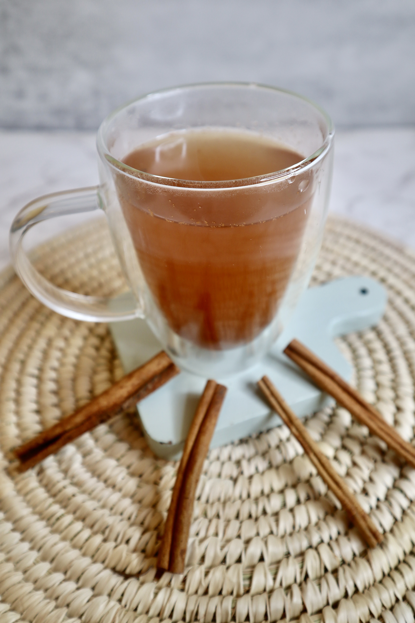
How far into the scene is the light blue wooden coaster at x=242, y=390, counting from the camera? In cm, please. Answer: 27 centimeters
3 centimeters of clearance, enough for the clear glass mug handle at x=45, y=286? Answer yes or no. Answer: no
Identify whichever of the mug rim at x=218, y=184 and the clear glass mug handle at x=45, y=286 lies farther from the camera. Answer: the clear glass mug handle
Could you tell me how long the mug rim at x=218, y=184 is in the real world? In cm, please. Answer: 8 centimeters
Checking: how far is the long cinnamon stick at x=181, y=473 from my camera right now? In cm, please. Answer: 24 centimeters
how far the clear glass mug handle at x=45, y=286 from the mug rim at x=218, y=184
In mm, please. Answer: 98 millimeters
